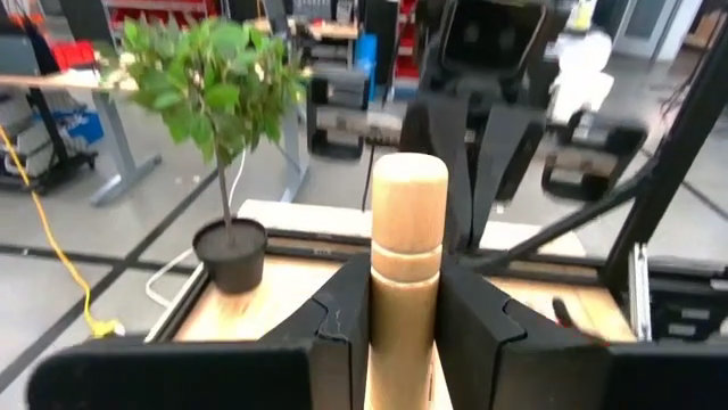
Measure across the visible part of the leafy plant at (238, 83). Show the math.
Physical span ≈ 19.5 cm
Endpoints: (172, 135), (285, 47)
Span in the image = √((285 − 172)² + (135 − 47)²) = 143 px
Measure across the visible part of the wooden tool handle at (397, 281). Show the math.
Physical span ≈ 1.6 cm
Endpoints: (371, 280), (438, 283)
Span in the image = √((438 − 371)² + (283 − 280)²) = 67 px
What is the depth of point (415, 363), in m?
0.093
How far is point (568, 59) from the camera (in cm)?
348.4
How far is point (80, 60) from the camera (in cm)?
210.2
